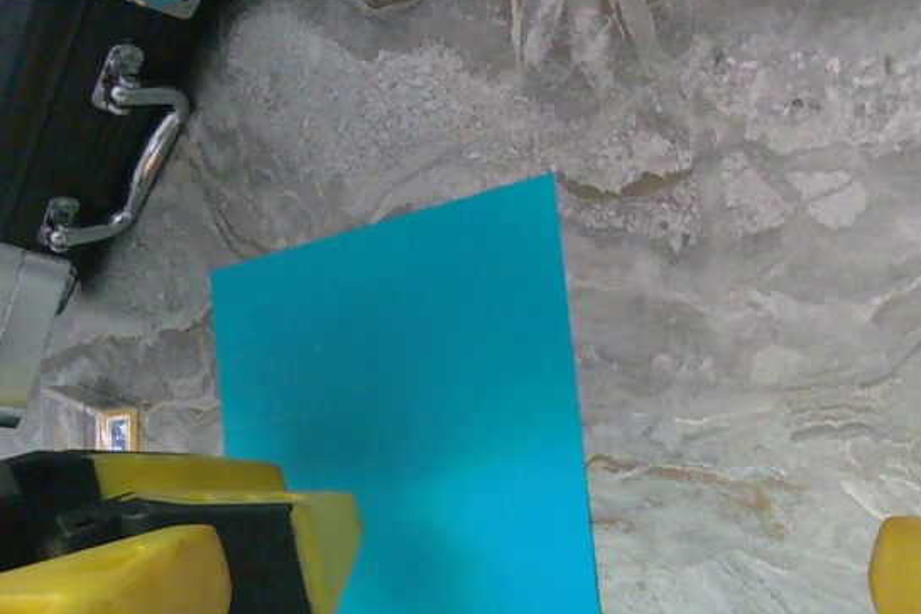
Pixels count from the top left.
<question>Move the end effector until it points at the black case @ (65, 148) — how far in each direction, sideways and vertical in cm? Round it. Number only. Use signs: + is right and up.</question>
<answer>-22, 1</answer>
<question>distance gripper fingertips→the paper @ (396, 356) in cm? Round it. Number only.</question>
<answer>14</answer>
<question>How far is it, along the gripper's heading, from the fingertips to the black case in cm? Round it. Number only.</question>
<answer>23</answer>
